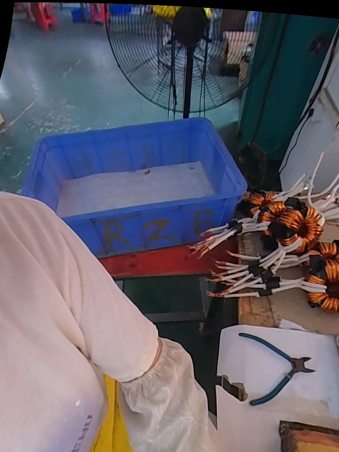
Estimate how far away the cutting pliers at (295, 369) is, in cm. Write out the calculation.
Opposite edges: (239, 333), (314, 371)
Physical span across the view ~ 17.2 cm
Apparent span = sqrt((314 - 239)**2 + (371 - 333)**2) = 84 px
Focal length ~ 250 px
Depth = focal length * physical span / apparent span = 250 * 17.2 / 84 = 51.2 cm
